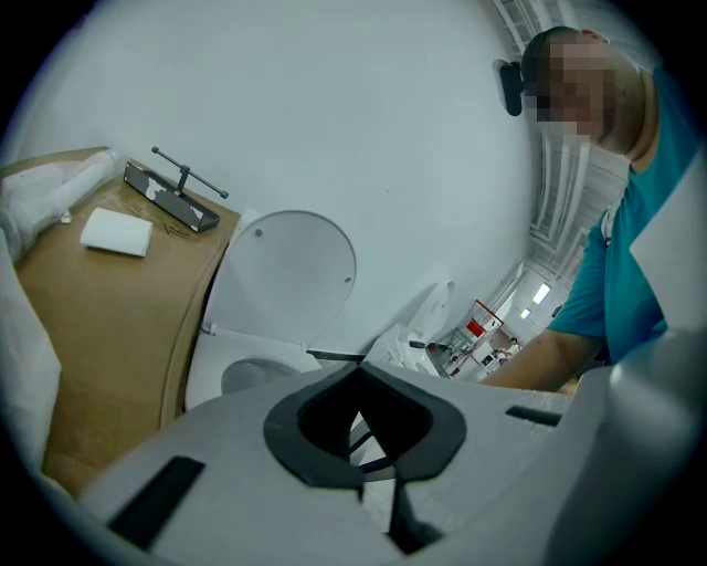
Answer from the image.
Which sits further from the lens, the point at <442, 363> or the point at <447, 300>?
Answer:
the point at <442, 363>
Depth comparison between the point at <498, 198> and the point at <307, 238>: which is farther?
Answer:
the point at <498, 198>
Can you tell me which is farther away, the point at <413, 396> or the point at <484, 192>?
Answer:
the point at <484, 192>
